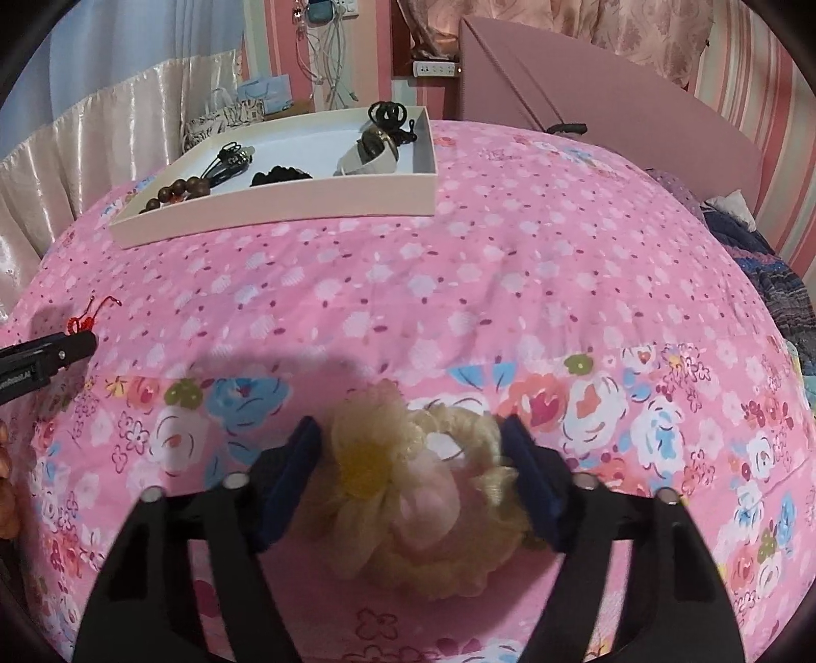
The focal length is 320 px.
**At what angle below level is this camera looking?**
51°.

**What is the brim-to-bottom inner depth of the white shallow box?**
3 centimeters.

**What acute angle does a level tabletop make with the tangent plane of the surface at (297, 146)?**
3°.

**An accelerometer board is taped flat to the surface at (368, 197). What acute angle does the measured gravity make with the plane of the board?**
1°.

